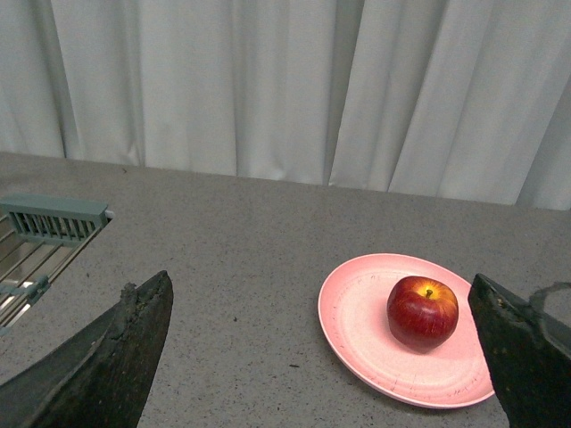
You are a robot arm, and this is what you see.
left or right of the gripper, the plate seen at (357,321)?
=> right
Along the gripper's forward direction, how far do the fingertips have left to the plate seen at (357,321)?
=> ~24.3 centimeters
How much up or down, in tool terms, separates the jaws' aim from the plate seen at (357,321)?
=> 26.7 centimeters down
